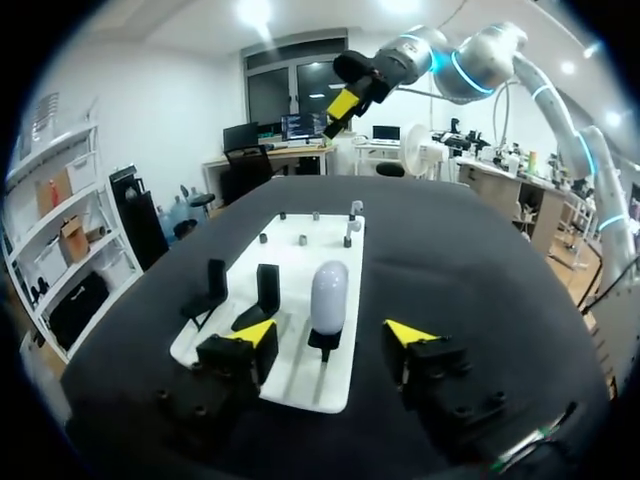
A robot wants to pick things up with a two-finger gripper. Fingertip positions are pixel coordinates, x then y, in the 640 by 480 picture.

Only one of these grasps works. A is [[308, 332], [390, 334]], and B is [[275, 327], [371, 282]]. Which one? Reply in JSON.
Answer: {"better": "B", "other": "slips"}

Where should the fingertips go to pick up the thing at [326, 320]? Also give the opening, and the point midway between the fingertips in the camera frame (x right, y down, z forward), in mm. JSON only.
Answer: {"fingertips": [[297, 310], [362, 315]], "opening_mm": 46, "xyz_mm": [0, 48, 142]}

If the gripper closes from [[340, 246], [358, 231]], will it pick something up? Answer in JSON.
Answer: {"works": true}

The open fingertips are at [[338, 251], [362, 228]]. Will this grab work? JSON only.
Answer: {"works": true}

